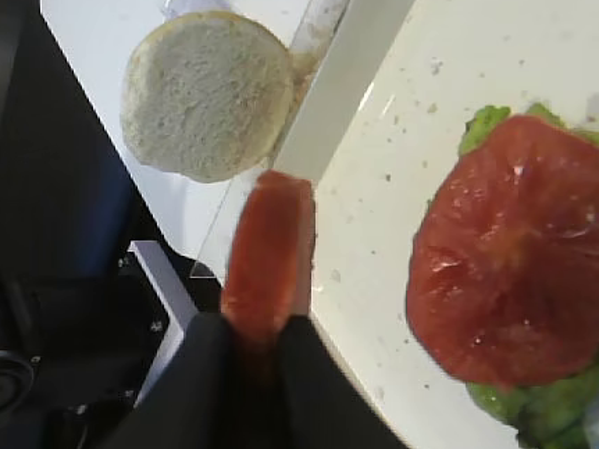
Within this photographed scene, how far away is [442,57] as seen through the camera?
266 millimetres

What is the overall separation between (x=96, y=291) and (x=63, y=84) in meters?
0.388

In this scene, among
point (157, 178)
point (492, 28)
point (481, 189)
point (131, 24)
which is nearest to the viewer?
point (481, 189)

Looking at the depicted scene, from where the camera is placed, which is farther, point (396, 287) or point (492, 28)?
point (396, 287)

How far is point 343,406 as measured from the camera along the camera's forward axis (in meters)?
0.089

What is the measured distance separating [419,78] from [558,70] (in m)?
0.060

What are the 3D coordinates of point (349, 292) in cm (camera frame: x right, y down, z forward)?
(2.2, 3.0, 30.7)

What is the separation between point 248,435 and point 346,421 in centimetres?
3.1

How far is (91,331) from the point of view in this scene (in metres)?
0.483

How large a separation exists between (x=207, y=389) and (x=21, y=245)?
2.969ft

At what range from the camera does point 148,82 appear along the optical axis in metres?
0.293

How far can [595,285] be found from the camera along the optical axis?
0.188m

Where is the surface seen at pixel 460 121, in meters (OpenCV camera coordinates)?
(0.061, -0.039, 0.259)

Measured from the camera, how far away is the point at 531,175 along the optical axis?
194 mm

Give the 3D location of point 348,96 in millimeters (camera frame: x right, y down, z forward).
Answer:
(21, -56, 297)

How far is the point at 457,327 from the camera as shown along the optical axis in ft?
0.702

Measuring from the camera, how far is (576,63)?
0.224m

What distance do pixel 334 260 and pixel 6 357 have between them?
24.0 centimetres

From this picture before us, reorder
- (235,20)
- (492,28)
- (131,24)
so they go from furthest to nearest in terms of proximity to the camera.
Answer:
(131,24) → (235,20) → (492,28)

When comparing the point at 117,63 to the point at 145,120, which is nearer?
the point at 145,120

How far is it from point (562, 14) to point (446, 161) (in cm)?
6.5

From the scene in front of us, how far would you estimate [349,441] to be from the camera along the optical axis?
8.1 centimetres
